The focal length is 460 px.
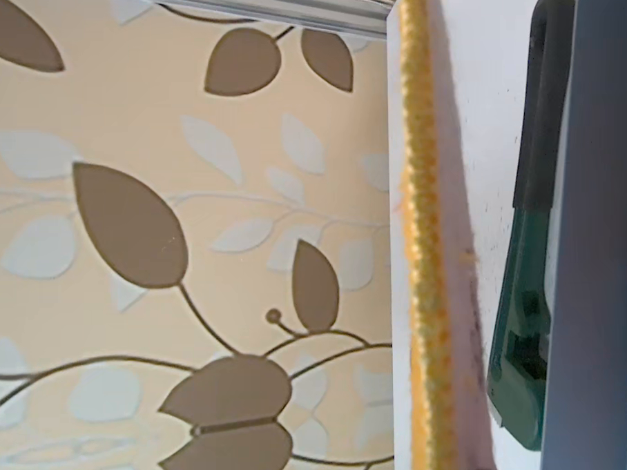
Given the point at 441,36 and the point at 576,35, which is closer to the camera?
the point at 441,36

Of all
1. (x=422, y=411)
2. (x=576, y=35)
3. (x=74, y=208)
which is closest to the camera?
(x=422, y=411)

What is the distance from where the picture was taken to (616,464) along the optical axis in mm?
167

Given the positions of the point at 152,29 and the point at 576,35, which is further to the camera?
the point at 152,29

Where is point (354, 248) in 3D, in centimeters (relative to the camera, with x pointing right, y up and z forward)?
(5.7, -1.6, 60.4)

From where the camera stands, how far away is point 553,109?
0.21 metres

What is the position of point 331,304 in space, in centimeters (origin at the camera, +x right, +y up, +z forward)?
(2.9, -8.2, 59.9)

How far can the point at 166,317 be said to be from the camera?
0.58m

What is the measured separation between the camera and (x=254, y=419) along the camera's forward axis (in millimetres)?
587

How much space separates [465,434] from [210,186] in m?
0.54

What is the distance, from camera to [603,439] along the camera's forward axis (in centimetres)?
16.7

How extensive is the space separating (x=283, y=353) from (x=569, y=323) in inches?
17.96

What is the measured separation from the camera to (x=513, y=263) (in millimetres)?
237

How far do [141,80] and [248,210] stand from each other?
16.9 centimetres

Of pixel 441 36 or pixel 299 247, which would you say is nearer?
pixel 441 36

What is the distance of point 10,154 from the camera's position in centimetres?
56.9

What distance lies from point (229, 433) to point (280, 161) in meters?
0.30

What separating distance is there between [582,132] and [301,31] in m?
0.50

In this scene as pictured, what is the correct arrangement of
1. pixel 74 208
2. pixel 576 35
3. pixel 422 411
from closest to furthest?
pixel 422 411 → pixel 576 35 → pixel 74 208

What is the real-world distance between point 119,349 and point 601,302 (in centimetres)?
52.2

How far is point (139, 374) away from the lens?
0.57 meters

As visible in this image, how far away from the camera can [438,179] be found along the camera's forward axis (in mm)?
78

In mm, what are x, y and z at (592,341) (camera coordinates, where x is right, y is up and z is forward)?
(112, -41, 165)
